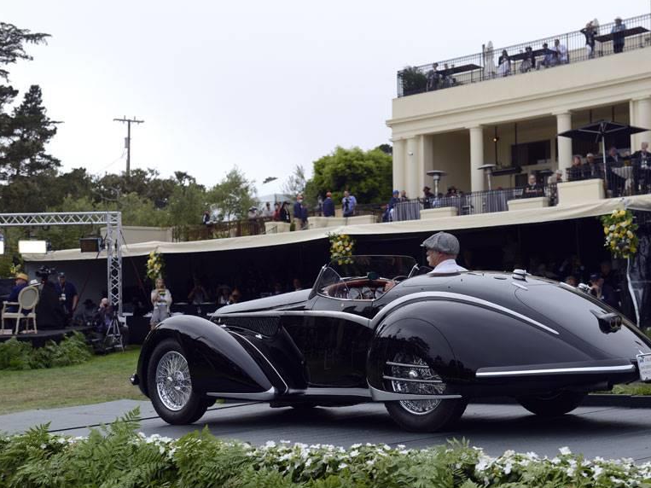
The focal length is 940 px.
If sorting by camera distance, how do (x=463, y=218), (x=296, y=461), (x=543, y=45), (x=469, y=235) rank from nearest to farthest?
1. (x=296, y=461)
2. (x=463, y=218)
3. (x=469, y=235)
4. (x=543, y=45)

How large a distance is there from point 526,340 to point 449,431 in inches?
42.2

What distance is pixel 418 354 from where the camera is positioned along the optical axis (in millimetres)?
6904

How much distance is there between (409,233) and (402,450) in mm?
18030

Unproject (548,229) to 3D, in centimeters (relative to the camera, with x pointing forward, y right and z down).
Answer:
(2462, 590, -37)

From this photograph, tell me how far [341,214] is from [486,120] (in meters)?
6.84

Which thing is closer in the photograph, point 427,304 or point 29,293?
point 427,304

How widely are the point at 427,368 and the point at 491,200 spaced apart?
20238 mm

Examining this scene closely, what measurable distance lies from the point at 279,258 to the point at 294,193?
2871 cm

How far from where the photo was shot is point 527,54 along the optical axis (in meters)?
32.9

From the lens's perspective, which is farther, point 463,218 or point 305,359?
point 463,218

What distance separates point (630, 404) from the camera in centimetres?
847

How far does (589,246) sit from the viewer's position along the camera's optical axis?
24.3 meters

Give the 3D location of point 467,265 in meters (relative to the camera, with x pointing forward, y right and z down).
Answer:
(22.41, 3.43, 0.52)

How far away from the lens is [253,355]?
327 inches

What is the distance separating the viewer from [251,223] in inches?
1195

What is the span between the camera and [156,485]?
536cm

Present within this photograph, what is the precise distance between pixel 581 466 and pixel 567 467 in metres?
0.07

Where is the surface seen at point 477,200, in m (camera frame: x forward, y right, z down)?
(27.24, 4.44, -1.26)

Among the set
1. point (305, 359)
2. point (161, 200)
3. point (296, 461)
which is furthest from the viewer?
point (161, 200)

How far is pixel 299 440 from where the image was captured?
7.38 m

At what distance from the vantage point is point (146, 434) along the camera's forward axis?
791 cm

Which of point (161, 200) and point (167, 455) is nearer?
point (167, 455)
